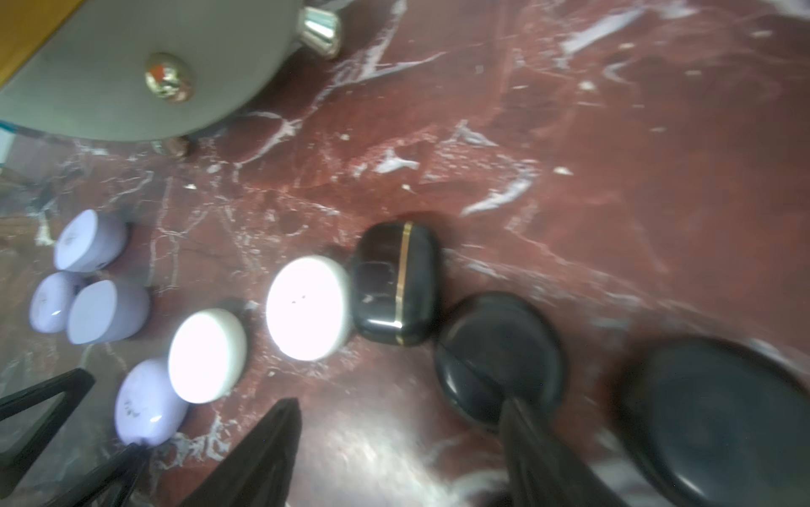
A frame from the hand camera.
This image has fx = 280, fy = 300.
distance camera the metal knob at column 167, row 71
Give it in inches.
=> Close to 6.1 inches.
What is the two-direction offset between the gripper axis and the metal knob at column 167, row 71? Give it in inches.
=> You'd move 5.0 inches to the left and 3.9 inches up.
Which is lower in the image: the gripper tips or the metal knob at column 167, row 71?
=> In the image, the gripper tips appear lower than the metal knob at column 167, row 71.
